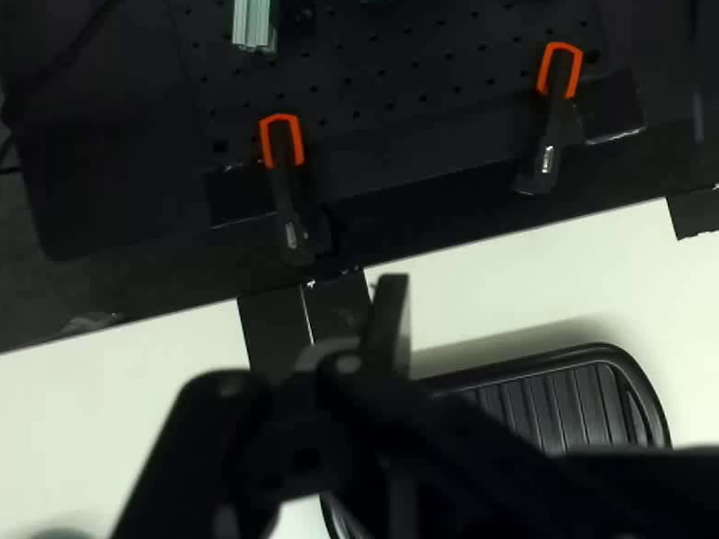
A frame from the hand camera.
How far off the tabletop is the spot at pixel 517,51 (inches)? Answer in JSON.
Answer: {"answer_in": 0.6}
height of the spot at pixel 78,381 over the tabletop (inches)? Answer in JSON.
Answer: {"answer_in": 0.0}
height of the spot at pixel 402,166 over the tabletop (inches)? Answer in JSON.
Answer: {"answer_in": 0.6}
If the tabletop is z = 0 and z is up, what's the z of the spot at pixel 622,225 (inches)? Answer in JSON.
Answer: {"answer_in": 0.0}
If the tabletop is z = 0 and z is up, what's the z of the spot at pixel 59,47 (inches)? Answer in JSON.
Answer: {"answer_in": 0.8}
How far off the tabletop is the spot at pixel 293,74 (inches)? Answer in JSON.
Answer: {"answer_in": 0.7}
